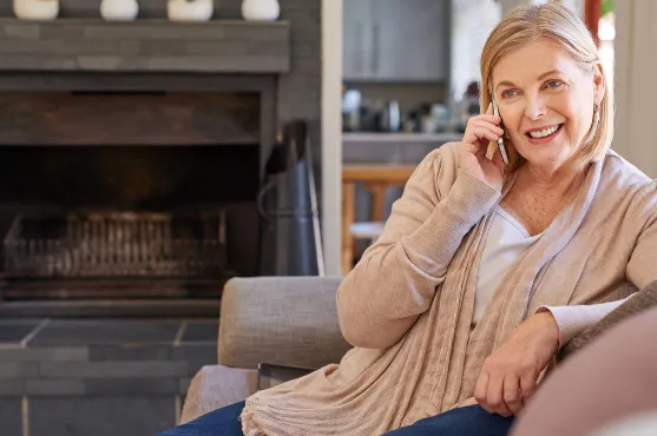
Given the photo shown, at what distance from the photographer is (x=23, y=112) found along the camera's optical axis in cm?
383

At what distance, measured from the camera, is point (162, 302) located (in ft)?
12.7

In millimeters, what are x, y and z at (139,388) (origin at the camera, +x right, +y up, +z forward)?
(-541, -490, 3379)

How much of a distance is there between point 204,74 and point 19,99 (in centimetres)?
61

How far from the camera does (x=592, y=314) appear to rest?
1.57 meters

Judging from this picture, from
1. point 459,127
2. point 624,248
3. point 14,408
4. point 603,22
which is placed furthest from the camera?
point 459,127

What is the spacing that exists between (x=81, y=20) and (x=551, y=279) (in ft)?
7.62

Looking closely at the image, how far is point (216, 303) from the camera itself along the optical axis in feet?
12.7

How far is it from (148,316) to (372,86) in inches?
206

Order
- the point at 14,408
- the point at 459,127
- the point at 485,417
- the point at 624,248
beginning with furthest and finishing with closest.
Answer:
the point at 459,127, the point at 14,408, the point at 624,248, the point at 485,417

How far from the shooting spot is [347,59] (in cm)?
873

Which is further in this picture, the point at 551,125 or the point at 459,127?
the point at 459,127

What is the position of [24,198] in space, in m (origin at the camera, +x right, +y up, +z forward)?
(-1.03, 0.07, 4.02)

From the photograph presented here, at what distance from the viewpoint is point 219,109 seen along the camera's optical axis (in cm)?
387

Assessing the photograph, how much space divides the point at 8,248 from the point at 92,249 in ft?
0.90

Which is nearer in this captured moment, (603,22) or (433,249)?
(433,249)

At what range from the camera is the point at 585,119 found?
6.01ft

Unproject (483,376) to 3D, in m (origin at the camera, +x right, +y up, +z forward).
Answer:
(0.20, -0.20, 1.48)

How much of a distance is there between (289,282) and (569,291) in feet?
3.05

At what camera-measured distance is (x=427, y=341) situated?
1.80m

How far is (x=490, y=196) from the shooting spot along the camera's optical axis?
1.80 m

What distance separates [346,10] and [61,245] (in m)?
5.11

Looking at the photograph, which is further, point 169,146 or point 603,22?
point 603,22
